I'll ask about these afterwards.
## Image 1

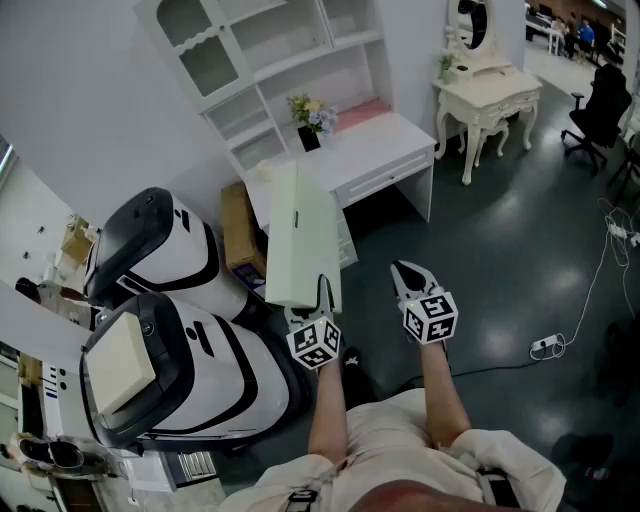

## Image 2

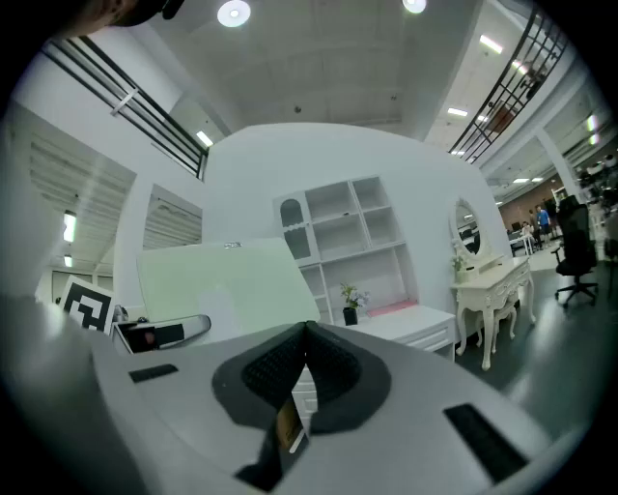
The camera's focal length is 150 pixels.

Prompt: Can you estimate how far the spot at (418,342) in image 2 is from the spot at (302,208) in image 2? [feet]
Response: 3.8

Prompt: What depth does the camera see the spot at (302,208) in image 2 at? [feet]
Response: 3.8

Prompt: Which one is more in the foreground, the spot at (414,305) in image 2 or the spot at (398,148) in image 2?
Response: spot at (414,305) in image 2

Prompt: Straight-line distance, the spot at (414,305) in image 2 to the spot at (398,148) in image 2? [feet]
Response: 5.9

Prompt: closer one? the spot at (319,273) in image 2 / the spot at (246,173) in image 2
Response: spot at (319,273) in image 2

